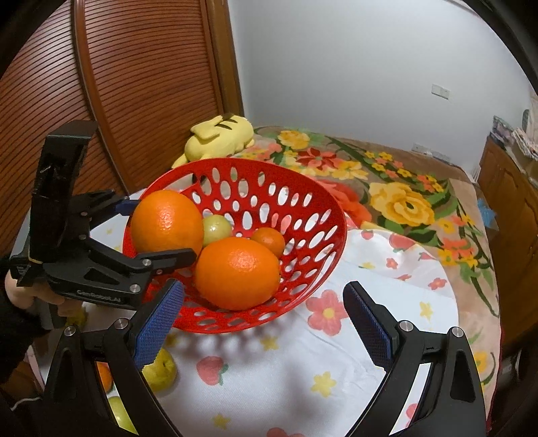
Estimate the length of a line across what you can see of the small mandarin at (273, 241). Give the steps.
Physical size ≈ 4.3 cm
Edges: (256, 229), (284, 249)
Size in the image = √((284 - 256)² + (249 - 229)²) = 34 px
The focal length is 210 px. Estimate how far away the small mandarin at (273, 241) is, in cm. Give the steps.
Distance = focal length × physical size / size in the image = 210 × 4.3 / 34 = 26.6 cm
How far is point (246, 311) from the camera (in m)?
0.187
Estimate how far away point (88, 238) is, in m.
0.118
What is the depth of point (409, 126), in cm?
134.5
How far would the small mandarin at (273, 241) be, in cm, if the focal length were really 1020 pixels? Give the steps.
Distance = focal length × physical size / size in the image = 1020 × 4.3 / 34 = 129.0 cm
